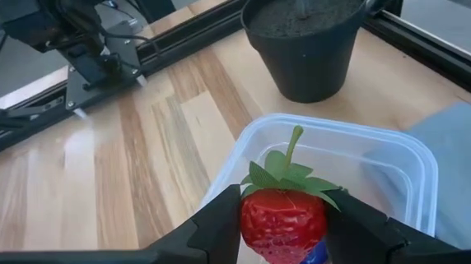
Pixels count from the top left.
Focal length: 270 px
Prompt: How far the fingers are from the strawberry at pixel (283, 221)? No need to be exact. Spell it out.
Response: twenty-three millimetres

